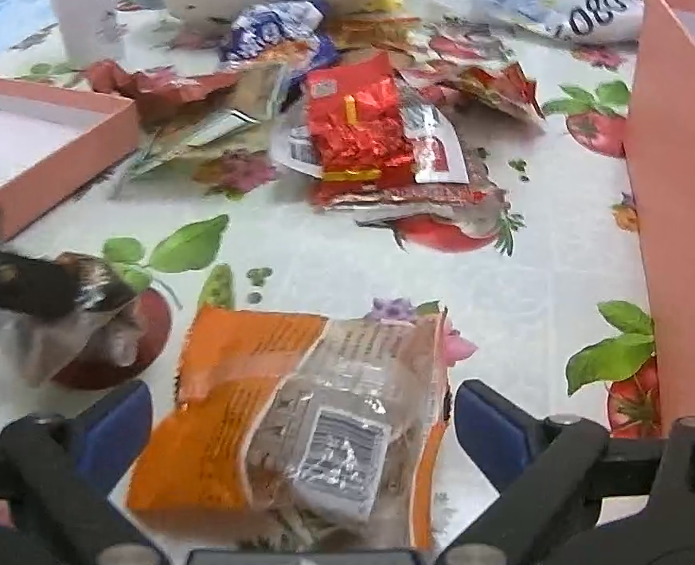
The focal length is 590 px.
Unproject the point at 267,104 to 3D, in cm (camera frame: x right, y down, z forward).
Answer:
(-5.3, -11.8, 37.8)

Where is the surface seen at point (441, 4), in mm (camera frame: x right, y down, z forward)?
(98, -275, 540)

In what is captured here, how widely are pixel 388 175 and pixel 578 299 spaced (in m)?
0.13

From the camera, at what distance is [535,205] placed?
330mm

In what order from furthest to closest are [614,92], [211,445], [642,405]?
1. [614,92]
2. [642,405]
3. [211,445]

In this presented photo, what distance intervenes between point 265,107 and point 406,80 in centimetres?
9.4

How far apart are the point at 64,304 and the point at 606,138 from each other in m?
0.37

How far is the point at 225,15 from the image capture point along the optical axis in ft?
1.64

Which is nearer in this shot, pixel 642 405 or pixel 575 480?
pixel 575 480

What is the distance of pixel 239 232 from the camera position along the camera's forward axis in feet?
1.02

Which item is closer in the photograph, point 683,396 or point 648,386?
point 683,396

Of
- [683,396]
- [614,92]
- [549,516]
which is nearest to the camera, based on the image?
[549,516]

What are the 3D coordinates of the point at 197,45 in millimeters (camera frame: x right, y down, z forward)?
(-144, -231, 530)

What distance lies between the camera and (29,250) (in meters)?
0.30

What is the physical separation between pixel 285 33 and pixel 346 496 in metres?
0.39

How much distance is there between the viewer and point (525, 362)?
0.24m

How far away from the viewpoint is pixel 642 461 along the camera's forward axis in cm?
8.4

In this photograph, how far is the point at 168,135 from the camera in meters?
0.38

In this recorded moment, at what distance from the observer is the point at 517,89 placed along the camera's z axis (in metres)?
0.37

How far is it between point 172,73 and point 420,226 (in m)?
0.30

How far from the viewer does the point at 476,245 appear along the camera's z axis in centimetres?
30.2

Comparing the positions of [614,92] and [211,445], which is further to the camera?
[614,92]

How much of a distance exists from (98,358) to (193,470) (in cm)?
9.9
